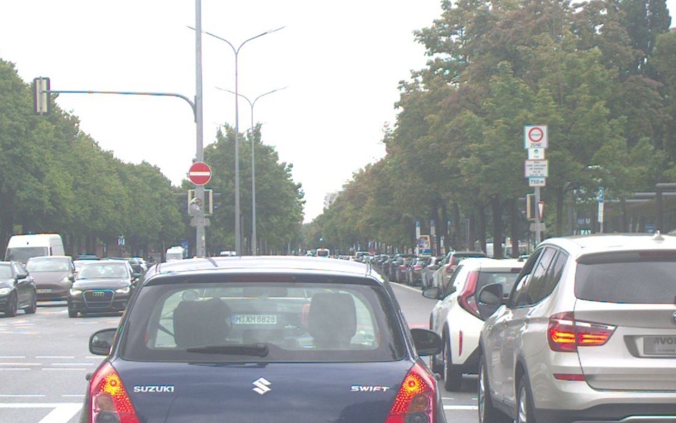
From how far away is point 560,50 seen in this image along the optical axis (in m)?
68.4

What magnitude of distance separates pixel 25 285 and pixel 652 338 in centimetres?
4147

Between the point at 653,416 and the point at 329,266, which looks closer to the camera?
the point at 329,266

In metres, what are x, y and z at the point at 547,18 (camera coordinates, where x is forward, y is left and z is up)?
(74.85, -7.53, 6.88)

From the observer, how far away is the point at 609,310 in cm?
1359

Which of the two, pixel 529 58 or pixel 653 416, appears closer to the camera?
pixel 653 416

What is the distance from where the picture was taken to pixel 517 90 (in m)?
68.0

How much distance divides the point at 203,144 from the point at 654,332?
40333 millimetres

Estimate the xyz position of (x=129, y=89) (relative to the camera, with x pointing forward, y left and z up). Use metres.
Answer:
(53.50, 5.40, 3.13)

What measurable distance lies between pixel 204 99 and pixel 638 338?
40.4m

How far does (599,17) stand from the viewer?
71.3 meters

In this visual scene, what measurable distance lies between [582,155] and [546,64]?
1064cm

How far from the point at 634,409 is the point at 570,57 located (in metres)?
55.0

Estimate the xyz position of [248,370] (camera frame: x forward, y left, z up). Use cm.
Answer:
(851, 37, -65)

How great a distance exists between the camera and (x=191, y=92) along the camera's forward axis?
53.4m

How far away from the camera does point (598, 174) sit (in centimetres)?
6556

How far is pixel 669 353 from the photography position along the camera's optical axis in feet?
44.4

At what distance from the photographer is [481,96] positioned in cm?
7387

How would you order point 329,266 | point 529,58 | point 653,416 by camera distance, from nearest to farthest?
point 329,266, point 653,416, point 529,58

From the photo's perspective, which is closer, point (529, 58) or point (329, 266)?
point (329, 266)

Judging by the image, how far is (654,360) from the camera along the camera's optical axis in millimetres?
13489

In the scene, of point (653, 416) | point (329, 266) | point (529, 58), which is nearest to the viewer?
point (329, 266)

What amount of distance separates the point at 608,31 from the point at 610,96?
6243 millimetres
